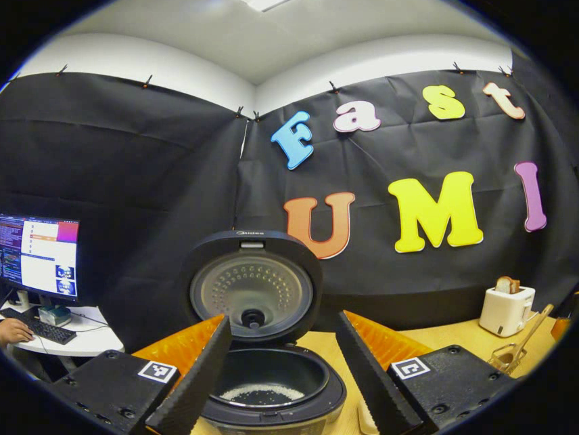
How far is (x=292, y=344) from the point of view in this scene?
1.137 ft

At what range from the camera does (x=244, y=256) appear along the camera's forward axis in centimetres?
27.8

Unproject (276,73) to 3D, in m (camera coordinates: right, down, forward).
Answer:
(-0.122, -1.646, 1.705)

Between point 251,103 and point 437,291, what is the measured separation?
2029 millimetres

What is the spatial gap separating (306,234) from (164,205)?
0.629 metres

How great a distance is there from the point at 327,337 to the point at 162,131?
1.203 m

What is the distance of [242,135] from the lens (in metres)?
1.175

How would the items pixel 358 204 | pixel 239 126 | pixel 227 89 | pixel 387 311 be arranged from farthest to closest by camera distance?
pixel 227 89 > pixel 239 126 > pixel 358 204 > pixel 387 311

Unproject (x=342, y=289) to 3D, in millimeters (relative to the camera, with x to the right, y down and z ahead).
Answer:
(193, 294, 719)

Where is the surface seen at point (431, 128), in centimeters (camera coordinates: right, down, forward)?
(54.5, -39.2, 62.5)

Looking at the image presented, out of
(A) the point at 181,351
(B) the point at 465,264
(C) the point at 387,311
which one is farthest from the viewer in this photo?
(C) the point at 387,311

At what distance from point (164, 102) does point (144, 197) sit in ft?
1.804

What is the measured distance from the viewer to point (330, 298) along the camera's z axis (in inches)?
28.84

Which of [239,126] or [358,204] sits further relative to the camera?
[239,126]

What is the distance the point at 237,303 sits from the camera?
12.18 inches

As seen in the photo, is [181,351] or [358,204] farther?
[358,204]

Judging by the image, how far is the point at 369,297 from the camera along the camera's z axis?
2.183 ft

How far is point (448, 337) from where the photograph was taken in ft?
1.432

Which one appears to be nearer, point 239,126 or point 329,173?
point 329,173

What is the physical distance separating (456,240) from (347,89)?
0.921 m

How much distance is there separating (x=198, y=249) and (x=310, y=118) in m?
0.967

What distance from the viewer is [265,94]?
1660 mm

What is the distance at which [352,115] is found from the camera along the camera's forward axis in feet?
2.760
